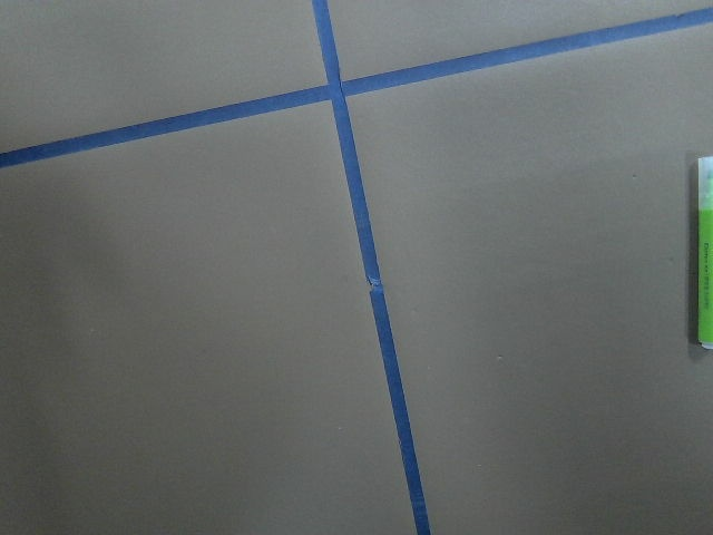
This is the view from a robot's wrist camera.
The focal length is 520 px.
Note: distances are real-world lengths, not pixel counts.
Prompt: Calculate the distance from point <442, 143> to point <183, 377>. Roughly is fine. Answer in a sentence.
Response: Going straight from point <442, 143> to point <183, 377> covers 0.25m.

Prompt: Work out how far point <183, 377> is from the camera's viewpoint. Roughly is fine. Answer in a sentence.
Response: The photo places point <183, 377> at a depth of 0.37m.

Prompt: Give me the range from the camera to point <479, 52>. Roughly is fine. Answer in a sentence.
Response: The camera sees point <479, 52> at a depth of 0.35m.

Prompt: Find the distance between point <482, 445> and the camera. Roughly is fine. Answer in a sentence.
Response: The depth of point <482, 445> is 0.38m.

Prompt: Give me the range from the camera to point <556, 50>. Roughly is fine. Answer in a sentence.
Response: The photo places point <556, 50> at a depth of 0.35m.

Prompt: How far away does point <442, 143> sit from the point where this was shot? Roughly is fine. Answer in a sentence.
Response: From the viewpoint of this photo, point <442, 143> is 0.36m away.

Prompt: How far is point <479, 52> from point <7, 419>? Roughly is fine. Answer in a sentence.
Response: The distance of point <479, 52> from point <7, 419> is about 0.43m.

